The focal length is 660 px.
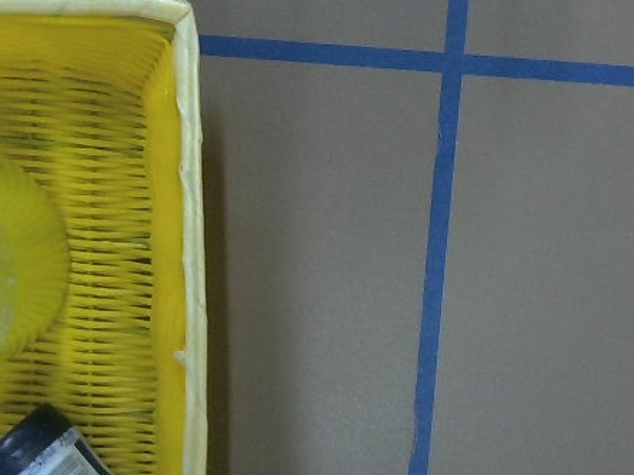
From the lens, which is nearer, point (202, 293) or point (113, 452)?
point (202, 293)

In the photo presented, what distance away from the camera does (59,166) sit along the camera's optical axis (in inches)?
13.15

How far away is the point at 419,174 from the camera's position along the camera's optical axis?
334 mm

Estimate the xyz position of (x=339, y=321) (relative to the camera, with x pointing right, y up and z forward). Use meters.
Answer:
(0.012, -0.043, 0.345)

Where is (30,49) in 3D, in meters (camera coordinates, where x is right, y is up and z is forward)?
(-0.128, 0.085, 0.298)

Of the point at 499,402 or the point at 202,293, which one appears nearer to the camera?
the point at 202,293

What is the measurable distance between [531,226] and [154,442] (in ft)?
0.72

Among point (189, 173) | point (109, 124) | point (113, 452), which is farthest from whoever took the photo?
point (113, 452)

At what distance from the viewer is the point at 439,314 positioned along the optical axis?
0.34m

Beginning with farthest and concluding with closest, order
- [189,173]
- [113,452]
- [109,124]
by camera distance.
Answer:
[113,452]
[109,124]
[189,173]

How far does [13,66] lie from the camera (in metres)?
0.32

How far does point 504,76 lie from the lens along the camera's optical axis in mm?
325

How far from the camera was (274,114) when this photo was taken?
334mm

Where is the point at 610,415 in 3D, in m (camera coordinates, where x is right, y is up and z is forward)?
(0.154, -0.094, 0.344)

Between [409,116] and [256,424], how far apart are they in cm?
17.9

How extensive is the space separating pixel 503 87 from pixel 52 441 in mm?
276

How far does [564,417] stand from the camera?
0.34m

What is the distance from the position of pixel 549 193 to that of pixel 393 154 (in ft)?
0.27

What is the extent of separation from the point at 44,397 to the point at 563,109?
0.30m

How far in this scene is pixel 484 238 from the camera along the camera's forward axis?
0.34 meters

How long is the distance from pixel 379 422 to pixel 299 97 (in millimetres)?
174

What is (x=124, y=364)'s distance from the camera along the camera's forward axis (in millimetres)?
345
